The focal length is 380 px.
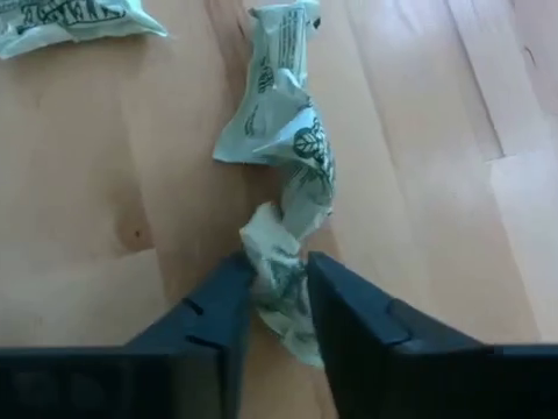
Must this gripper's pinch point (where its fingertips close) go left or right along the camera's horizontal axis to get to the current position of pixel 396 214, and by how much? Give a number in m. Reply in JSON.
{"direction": "right", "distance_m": 0.040}

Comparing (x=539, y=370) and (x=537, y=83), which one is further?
(x=537, y=83)

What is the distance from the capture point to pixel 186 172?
0.365ft

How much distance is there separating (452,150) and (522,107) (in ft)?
0.160

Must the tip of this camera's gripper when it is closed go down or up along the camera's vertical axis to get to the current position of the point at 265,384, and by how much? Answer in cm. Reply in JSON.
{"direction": "down", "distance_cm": 3.2}

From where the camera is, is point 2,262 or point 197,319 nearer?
point 197,319

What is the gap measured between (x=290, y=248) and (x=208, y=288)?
0.102ft

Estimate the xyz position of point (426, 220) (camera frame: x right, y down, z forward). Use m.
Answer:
(0.053, 0.004, 0.142)

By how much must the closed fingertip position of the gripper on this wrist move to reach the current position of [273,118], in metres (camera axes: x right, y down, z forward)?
(-0.003, -0.045, 0.001)

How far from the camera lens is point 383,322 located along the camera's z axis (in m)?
0.067

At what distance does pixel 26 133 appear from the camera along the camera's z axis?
0.096m

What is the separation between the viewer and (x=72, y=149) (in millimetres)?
100

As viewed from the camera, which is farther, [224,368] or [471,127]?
[471,127]

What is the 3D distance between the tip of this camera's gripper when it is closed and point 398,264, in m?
0.046

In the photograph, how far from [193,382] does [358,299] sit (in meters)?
0.040

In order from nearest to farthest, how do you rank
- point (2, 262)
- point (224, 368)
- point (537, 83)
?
point (224, 368)
point (2, 262)
point (537, 83)

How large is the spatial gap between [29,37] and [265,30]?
0.067 metres

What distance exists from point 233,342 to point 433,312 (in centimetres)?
8.9

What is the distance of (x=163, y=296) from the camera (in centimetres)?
10.3

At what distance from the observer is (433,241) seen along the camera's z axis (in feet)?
0.464

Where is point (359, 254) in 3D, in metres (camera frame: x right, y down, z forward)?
(0.027, 0.015, 0.129)

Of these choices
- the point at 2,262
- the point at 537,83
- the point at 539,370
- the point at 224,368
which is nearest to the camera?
the point at 539,370

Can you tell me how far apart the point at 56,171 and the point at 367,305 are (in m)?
0.085

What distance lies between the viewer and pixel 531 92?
17.8 cm

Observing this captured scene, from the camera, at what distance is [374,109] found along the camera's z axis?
143mm

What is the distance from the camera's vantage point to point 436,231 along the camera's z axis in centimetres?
14.3

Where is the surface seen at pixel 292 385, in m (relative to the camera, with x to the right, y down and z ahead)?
(0.004, 0.052, 0.112)
